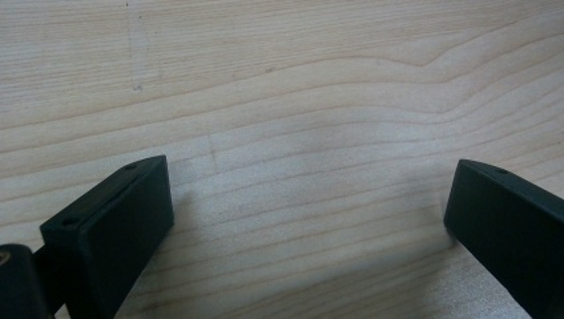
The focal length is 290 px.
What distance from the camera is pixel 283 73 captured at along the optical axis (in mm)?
127

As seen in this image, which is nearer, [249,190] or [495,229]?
[495,229]

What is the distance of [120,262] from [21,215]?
0.06 metres

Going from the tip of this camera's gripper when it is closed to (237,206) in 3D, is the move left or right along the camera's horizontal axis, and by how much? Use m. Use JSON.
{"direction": "left", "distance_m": 0.025}

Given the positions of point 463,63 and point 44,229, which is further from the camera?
point 463,63

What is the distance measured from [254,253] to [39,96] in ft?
0.37

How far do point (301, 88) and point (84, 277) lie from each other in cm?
9.8

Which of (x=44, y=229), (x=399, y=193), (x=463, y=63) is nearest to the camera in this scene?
(x=44, y=229)

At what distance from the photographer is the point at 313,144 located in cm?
11.2

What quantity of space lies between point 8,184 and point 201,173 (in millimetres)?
71

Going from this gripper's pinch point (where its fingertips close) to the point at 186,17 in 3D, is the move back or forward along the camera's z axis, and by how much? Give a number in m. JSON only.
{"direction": "forward", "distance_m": 0.028}

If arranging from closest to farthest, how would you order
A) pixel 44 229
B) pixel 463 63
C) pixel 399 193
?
1. pixel 44 229
2. pixel 399 193
3. pixel 463 63

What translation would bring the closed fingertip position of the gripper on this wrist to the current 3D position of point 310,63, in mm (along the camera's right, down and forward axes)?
(3, -51, 15)

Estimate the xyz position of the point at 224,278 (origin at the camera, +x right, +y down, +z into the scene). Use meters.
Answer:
(-0.019, 0.038, 0.092)

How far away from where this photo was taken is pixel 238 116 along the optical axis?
0.12m

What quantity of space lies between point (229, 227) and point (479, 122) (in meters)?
0.11

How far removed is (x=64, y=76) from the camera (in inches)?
4.96

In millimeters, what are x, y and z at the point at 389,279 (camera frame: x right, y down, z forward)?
(34, 38, 92)

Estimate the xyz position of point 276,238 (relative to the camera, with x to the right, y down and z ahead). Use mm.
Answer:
(-2, 27, 97)

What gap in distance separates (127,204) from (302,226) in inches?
2.17

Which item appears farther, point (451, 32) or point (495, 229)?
point (451, 32)

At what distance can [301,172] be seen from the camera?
10.7 centimetres

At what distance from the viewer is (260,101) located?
12.1 centimetres

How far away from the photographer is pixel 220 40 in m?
0.14

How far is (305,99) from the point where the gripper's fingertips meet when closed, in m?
0.03

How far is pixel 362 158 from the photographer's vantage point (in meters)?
0.11

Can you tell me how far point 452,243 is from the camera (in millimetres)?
97
